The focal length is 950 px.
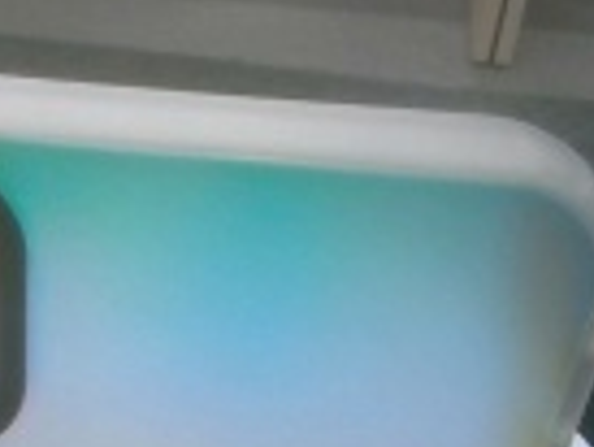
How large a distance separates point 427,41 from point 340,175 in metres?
1.65

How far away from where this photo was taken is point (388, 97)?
5.080 ft

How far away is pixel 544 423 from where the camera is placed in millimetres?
92

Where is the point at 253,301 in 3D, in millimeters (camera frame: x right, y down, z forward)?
(-4, 7, 82)

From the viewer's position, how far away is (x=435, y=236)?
0.08 meters

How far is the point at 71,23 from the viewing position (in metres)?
1.64

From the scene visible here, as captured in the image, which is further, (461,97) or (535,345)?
(461,97)

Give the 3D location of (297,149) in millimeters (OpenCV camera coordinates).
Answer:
(0, -6, 76)

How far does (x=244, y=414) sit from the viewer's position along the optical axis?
88mm

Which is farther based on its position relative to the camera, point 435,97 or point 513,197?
point 435,97

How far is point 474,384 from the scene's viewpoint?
89 millimetres

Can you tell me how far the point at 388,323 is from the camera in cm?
8.5

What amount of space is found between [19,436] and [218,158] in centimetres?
3.4

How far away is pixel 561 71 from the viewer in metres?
1.64

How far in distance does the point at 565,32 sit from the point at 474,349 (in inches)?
68.26

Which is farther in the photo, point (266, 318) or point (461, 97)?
point (461, 97)
